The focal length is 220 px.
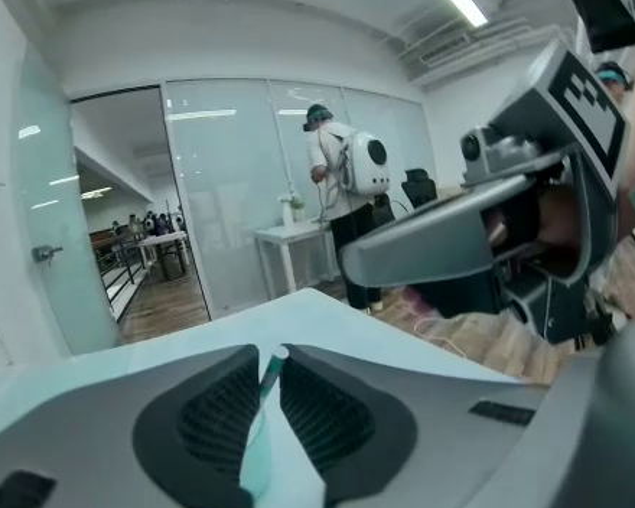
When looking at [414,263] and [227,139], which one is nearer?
[414,263]

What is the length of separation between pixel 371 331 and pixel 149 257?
500.4 cm

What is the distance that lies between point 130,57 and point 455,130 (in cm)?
487.1

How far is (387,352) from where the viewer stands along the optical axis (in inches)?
12.61

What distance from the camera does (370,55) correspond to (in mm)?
2670

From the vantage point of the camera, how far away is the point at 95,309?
1060 millimetres

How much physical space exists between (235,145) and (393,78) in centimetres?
307.0

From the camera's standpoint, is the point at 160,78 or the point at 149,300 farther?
the point at 149,300

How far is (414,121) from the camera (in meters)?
3.39

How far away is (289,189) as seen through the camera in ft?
7.06

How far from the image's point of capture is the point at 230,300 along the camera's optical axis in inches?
76.61

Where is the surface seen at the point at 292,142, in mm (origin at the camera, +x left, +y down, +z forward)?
(232, -1171, 2099)

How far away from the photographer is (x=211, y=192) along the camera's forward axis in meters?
1.72

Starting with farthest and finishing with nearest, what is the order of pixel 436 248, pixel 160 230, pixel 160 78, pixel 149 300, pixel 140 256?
pixel 140 256, pixel 160 230, pixel 149 300, pixel 160 78, pixel 436 248

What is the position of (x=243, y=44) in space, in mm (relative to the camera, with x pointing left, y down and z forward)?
(678, -2236, 1619)

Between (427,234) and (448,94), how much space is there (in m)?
4.90

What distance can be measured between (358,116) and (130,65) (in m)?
2.68

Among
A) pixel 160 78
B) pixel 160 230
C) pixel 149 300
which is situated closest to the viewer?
pixel 160 78

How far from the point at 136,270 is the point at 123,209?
1.43 metres

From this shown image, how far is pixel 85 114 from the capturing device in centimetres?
108.9

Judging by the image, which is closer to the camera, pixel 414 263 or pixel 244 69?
pixel 414 263

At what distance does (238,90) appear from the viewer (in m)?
1.70

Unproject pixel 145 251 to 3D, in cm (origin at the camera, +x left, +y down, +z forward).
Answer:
(348.3, 1.7, 357.8)
